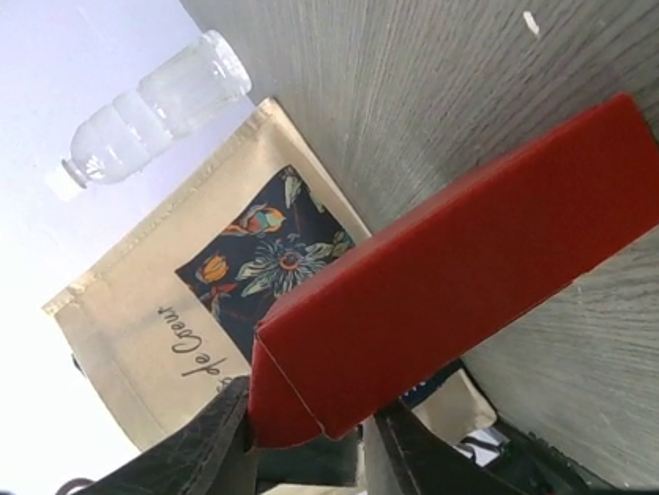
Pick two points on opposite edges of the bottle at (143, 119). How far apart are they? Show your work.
Real size ≈ 5.9 cm
Endpoints: (124, 93), (165, 149)
Size in the image = √((165 − 124)² + (149 − 93)²) = 69 px
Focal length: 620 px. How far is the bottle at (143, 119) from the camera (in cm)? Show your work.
Distance from the camera = focal length × real size ÷ size in the image = 620 × 5.9 ÷ 69 = 53.0 cm
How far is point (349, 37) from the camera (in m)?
0.229
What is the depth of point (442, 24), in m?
0.155
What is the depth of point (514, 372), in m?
0.350
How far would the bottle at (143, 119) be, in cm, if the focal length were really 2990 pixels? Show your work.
Distance from the camera = focal length × real size ÷ size in the image = 2990 × 5.9 ÷ 69 = 255.7 cm
